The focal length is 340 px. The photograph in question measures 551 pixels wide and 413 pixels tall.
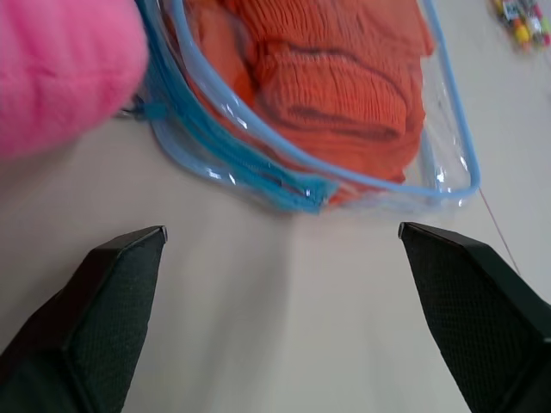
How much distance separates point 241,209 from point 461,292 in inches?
3.25

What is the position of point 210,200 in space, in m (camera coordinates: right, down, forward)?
(-0.022, -0.003, 0.127)

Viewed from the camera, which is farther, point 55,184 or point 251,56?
point 251,56

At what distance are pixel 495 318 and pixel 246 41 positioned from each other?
0.388 feet

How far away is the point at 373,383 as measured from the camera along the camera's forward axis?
0.131 m

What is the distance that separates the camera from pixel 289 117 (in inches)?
5.14

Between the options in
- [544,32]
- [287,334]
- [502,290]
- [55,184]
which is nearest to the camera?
[502,290]

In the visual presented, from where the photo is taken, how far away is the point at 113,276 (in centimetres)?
6.7

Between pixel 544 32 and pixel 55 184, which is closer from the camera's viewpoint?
pixel 55 184

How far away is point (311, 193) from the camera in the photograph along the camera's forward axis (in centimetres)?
13.8

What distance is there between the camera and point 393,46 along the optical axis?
17.2 cm

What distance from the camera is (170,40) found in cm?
11.1

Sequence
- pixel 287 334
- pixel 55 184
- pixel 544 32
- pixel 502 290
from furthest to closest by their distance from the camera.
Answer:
pixel 544 32, pixel 287 334, pixel 55 184, pixel 502 290

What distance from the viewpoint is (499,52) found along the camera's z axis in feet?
1.267

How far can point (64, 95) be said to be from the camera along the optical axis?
0.066 metres

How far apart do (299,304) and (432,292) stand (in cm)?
6.1

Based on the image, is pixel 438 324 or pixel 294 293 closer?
pixel 438 324

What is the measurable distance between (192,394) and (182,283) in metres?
0.033

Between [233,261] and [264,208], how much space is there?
0.086 feet

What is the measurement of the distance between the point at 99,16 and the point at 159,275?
72 millimetres

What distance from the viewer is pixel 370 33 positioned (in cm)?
15.8

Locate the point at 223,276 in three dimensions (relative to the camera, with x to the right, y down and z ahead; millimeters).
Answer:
(-16, 24, 121)

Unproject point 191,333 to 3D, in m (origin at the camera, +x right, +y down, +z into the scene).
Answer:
(-0.024, 0.040, 0.107)
